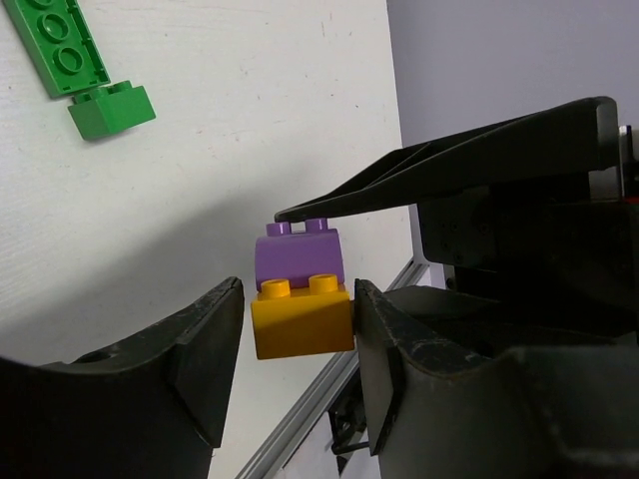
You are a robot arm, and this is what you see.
In the OpenGL convention, where the camera looks down the negative z axis, which object has the more negative z value, the green brick seen at (54, 32) or the small orange-yellow studded plastic brick seen at (303, 321)? Answer: The green brick
Moving straight at a fixed speed, which of the green brick seen at (54, 32) or the small orange-yellow studded plastic brick seen at (303, 321) would take the camera more seconds to touch? Answer: The green brick
Is the x-value of the small orange-yellow studded plastic brick seen at (303, 321) larger than that of the green brick seen at (54, 32) in the image? Answer: Yes
Which way would you flick the green brick seen at (54, 32), left or right from the camera's view, to widen its gap to the small orange-yellow studded plastic brick seen at (303, 321)? Answer: Left
